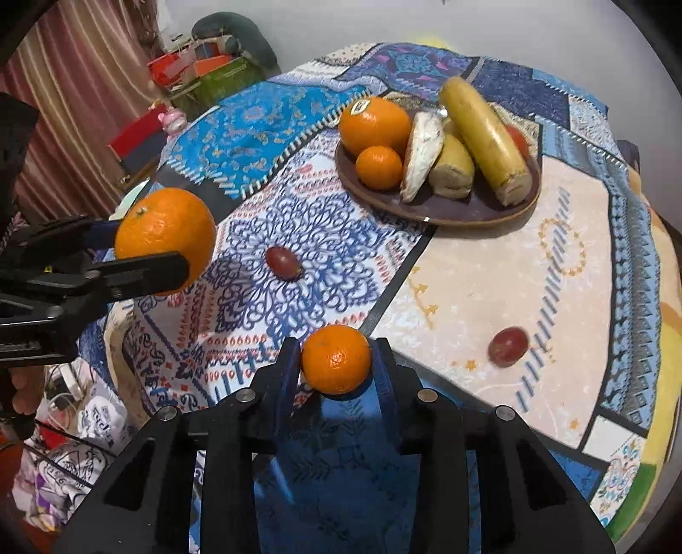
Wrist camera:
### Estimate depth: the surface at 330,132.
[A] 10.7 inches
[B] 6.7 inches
A

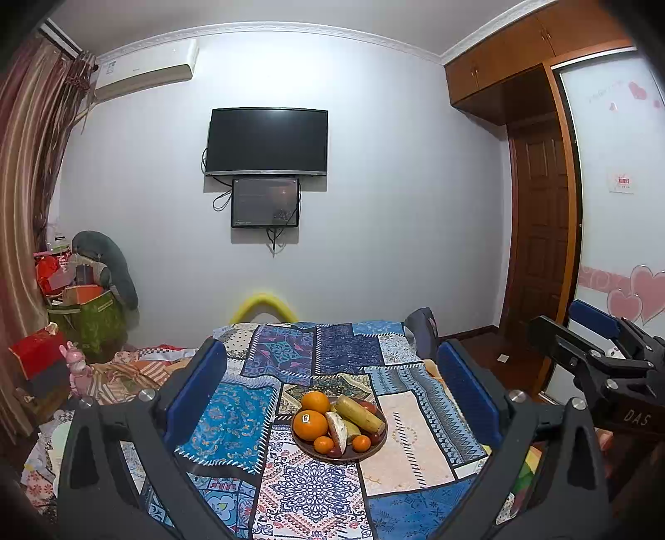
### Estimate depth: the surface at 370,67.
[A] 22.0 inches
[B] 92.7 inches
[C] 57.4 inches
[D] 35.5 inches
C

